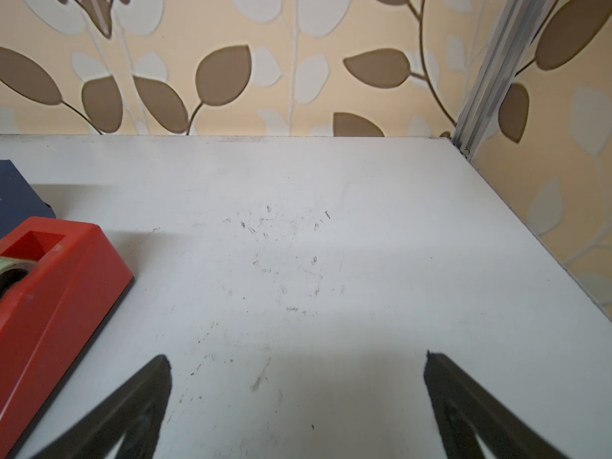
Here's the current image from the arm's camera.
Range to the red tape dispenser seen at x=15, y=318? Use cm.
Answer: 14.2 cm.
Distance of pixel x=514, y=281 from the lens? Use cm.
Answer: 25.5 cm.
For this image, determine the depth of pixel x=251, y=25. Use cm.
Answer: 38.1 cm.
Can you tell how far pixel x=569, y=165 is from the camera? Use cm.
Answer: 28.6 cm.
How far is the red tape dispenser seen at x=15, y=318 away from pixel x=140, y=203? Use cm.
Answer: 19.9 cm.
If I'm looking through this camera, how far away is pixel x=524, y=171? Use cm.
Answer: 33.1 cm.
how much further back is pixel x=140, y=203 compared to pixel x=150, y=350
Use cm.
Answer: 12.6 cm.
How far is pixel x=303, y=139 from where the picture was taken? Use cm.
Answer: 46.3 cm.
